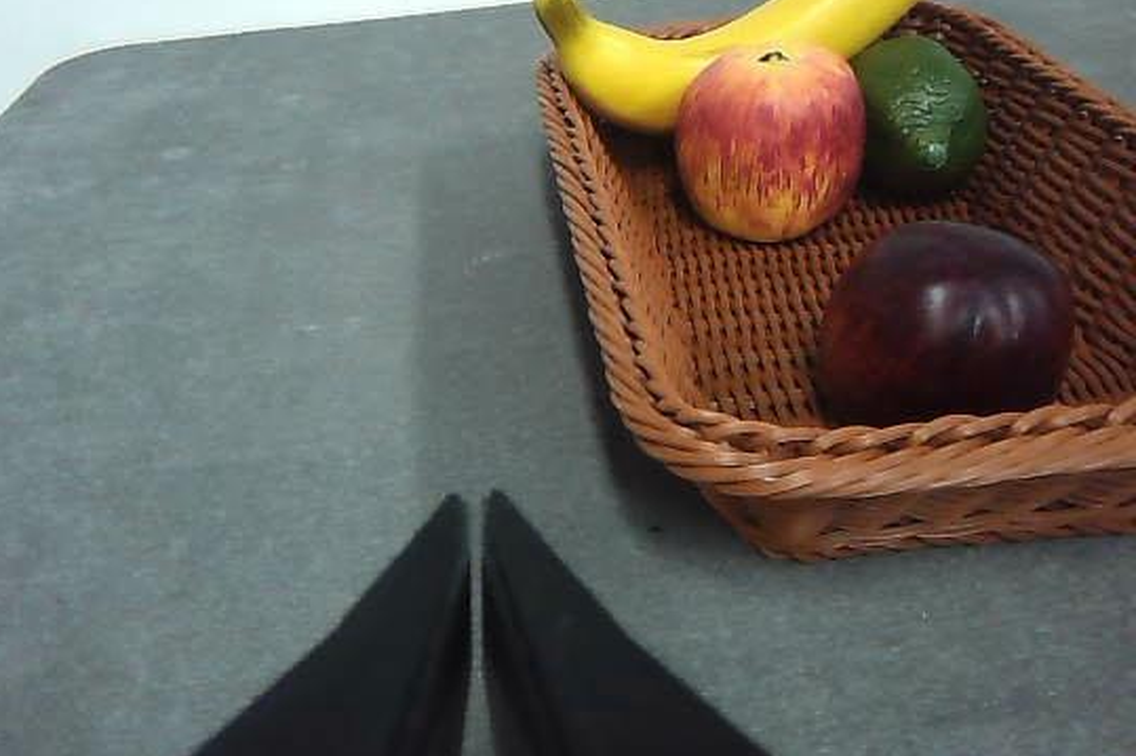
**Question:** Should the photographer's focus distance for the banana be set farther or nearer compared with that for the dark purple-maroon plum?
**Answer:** farther

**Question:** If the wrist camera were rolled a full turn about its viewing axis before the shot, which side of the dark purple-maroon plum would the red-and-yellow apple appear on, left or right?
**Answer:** left

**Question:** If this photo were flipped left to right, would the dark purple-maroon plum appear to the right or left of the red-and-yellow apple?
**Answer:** left

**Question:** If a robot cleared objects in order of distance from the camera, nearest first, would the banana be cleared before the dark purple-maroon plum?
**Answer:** no

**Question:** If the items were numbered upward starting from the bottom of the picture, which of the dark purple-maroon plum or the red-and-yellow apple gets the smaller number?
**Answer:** the dark purple-maroon plum

